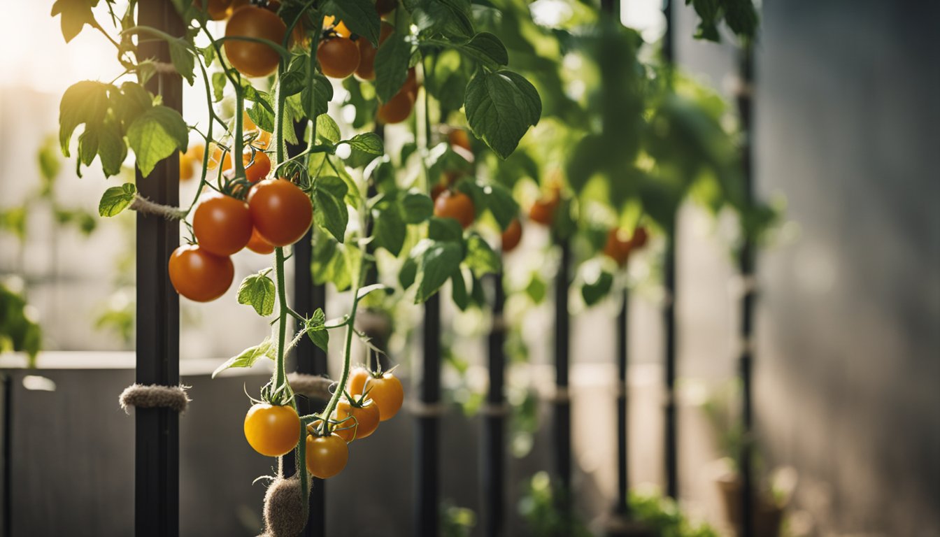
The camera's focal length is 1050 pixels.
range to point [336, 55] - 66.1 centimeters
the cluster of tomatoes at [239, 226] range from camera - 58.4 centimeters
the black metal pole at [563, 382] depth from viewpoint - 135.9 centimeters
the red tomato at [280, 210] ↔ the black metal pole at [563, 382] distance - 82.9 centimeters
the green tomato leaf at [501, 109] distance from lens - 63.7 centimeters
